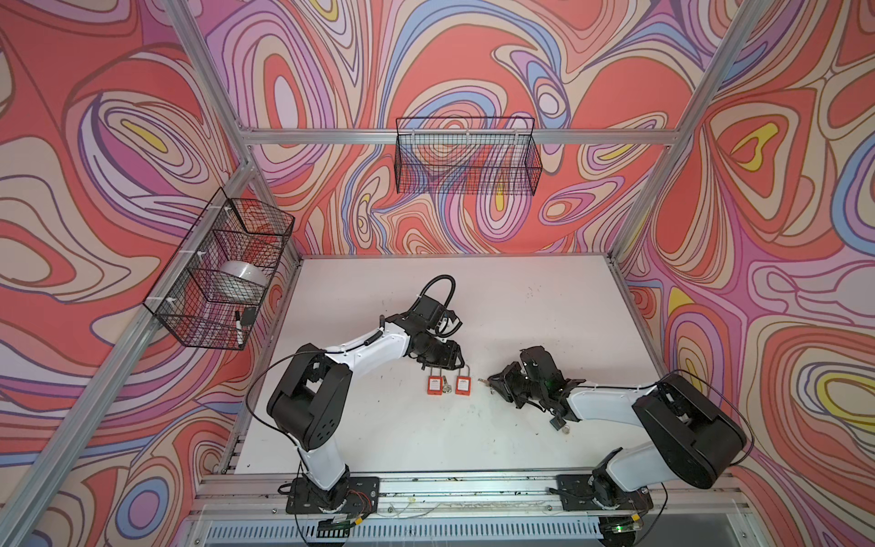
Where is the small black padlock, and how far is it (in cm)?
(558, 422), 85.0 cm
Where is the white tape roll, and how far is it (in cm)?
(246, 282), 71.6 cm
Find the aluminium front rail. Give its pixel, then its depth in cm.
(244, 496), 75.3 cm
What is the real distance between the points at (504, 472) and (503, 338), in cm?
36.4
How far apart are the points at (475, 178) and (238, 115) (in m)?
0.674
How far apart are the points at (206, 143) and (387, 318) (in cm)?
63.1
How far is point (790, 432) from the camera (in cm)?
64.2
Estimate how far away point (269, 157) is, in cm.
98.0
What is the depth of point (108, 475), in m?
0.555
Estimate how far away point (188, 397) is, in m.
0.739
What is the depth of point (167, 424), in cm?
67.8
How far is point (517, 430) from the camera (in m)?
0.843
